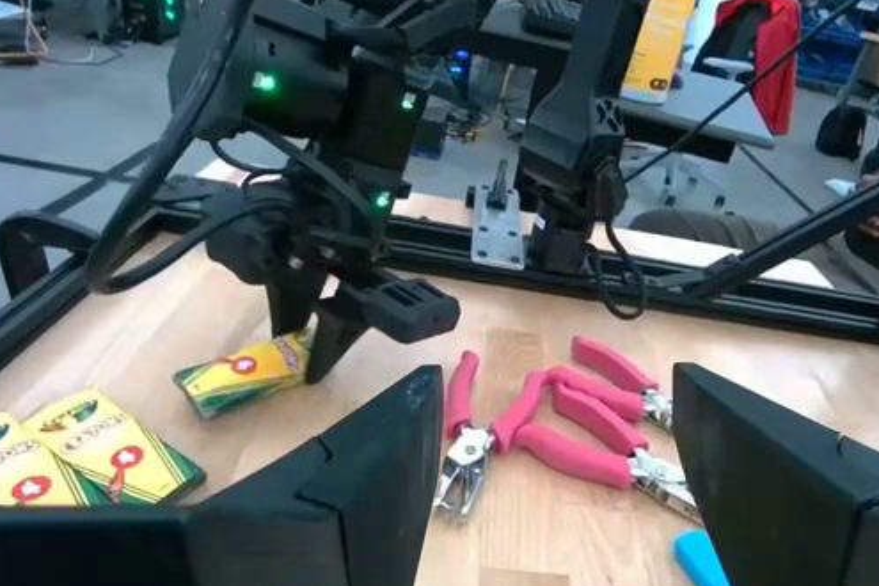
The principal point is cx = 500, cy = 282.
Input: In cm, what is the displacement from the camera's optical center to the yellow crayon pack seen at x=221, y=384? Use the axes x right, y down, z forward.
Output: (-17.0, 6.2, 35.0)
